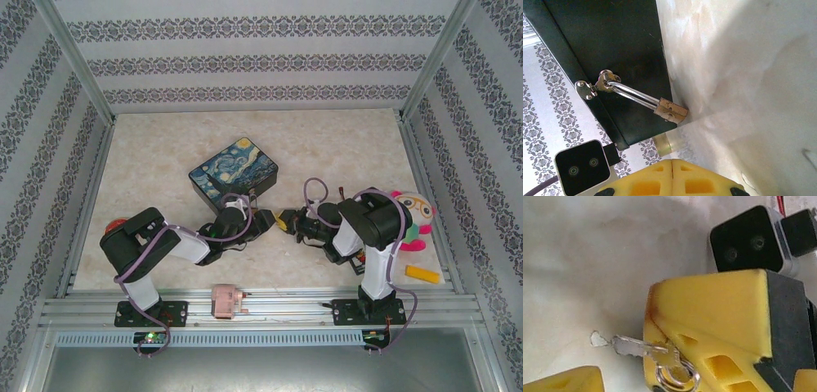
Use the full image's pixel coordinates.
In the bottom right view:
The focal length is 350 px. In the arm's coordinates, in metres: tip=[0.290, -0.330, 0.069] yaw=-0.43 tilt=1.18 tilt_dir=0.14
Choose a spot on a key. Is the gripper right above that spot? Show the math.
Key: at (634, 348)
Spot straight below the gripper: (556, 363)
Gap right in the picture ~ 0.018 m
Gap up in the picture ~ 0.005 m
Picture right, in the arm's axes = (cos(yaw), sin(yaw)) = (cos(-0.43), sin(-0.43)) = (0.909, -0.417)
Picture up, in the arm's axes = (-sin(yaw), cos(yaw)) = (0.417, 0.909)
Move = gap right * picture right + gap up * picture up = 0.018 * (0.909, -0.417) + 0.005 * (0.417, 0.909) = (0.018, -0.003) m
Target = tip + move = (0.290, -0.330) + (0.018, -0.003) = (0.308, -0.333) m
Distance to move = sqrt(0.018**2 + (-0.003)**2) = 0.018 m
Lined up (within 0.02 m)? 0.018 < 0.02, so yes
